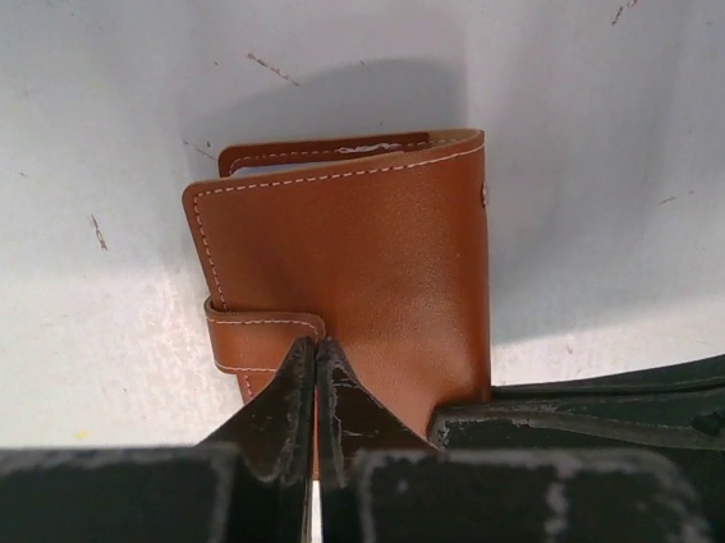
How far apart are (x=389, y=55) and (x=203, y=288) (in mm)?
85

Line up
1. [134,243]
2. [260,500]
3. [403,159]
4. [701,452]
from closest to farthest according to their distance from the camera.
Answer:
[260,500] < [701,452] < [403,159] < [134,243]

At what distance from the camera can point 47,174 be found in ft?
0.47

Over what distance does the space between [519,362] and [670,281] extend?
0.06m

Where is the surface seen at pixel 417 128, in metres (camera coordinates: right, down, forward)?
(0.015, -0.040, 0.157)

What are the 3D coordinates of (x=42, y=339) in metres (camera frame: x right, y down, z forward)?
(-0.099, 0.021, 0.161)

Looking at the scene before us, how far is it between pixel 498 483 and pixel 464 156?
0.376ft

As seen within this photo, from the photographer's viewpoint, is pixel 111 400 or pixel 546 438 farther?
pixel 111 400

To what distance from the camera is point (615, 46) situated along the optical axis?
159mm

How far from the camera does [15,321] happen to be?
0.517ft

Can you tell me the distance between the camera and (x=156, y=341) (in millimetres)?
169

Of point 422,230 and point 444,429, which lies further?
point 444,429

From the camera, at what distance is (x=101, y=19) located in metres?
0.13

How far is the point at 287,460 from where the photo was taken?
0.233 feet

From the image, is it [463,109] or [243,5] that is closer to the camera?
[243,5]

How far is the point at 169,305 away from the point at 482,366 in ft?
0.32

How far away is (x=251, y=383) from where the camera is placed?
6.36 inches

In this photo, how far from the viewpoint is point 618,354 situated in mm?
206

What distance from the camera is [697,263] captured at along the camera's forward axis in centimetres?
19.6

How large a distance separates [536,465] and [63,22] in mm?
146

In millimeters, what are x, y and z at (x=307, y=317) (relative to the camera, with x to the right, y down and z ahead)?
(-15, 13, 148)

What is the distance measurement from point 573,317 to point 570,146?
0.06m

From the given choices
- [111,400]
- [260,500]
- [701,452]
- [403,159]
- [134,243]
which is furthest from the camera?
[111,400]
